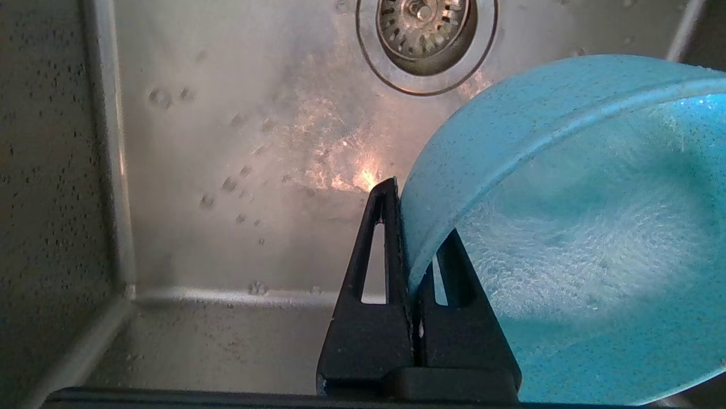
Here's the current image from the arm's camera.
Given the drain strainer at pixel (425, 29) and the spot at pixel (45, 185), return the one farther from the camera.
drain strainer at pixel (425, 29)

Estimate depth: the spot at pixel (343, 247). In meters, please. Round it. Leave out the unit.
0.36

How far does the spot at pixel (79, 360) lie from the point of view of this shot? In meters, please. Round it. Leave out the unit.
0.26

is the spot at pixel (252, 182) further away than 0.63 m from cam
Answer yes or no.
No

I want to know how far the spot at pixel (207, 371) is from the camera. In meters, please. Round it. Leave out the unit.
0.29

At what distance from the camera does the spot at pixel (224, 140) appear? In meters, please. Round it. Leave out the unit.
0.31

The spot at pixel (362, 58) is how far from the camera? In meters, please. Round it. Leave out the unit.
0.30

